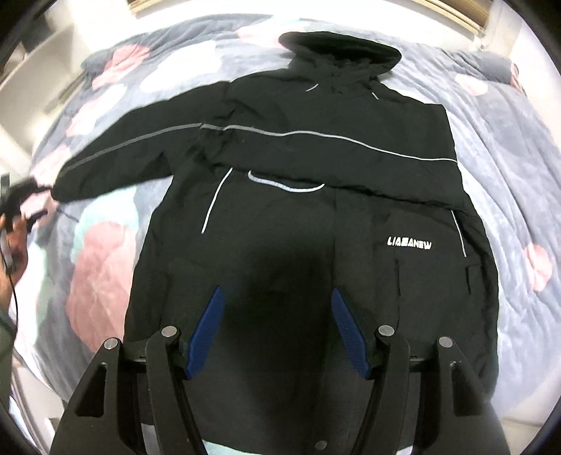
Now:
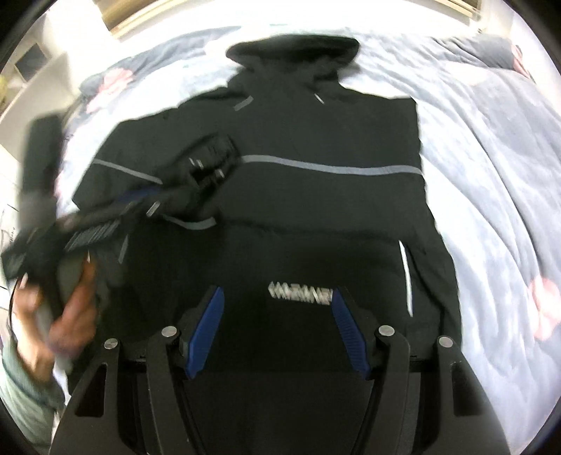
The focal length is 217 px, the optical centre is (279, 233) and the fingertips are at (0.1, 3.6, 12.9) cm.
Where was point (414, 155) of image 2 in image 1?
[450, 149]
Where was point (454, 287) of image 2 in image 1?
[487, 241]
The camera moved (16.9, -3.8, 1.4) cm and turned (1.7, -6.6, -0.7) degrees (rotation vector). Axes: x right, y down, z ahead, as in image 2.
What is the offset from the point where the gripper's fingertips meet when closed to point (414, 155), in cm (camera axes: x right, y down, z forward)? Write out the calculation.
Same point in image 1: (450, 149)
Lens distortion: too large to triangulate
Depth ≈ 25.0 cm
Right of the camera ≈ 19.3 cm
Down from the camera ≈ -11.1 cm
From the fingertips = (right, down, depth) − fingertips = (19.3, -11.1, 25.0) − (0.1, 3.6, 12.9) = (19.2, -14.7, 12.1) cm
If I closed now, would that point be between the fingertips? no
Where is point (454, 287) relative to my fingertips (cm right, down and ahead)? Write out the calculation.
Same point in image 1: (487, 241)
Lens distortion: too large to triangulate
Depth ≈ 18.0 cm
Right of the camera ≈ 19.8 cm
Down from the camera ≈ 6.2 cm
From the fingertips = (right, down, depth) − fingertips = (19.8, 6.2, 18.0) − (0.1, 3.6, 12.9) = (19.7, 2.6, 5.1) cm
If I closed now, would that point be between the fingertips? no
